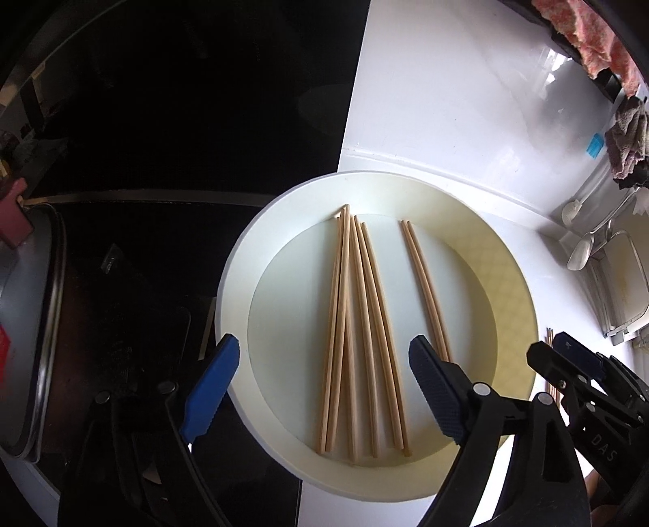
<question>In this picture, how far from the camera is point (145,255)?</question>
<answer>24.9 centimetres.</answer>
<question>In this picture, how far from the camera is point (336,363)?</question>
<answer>19.2 centimetres.</answer>
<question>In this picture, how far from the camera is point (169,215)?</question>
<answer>28.3 centimetres.</answer>
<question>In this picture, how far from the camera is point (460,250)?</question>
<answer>26.8 centimetres.</answer>
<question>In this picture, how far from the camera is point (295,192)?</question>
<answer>21.2 centimetres.</answer>
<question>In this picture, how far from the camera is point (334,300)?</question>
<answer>21.6 centimetres.</answer>
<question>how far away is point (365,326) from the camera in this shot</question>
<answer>21.1 centimetres.</answer>
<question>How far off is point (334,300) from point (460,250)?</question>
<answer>17.1 centimetres.</answer>
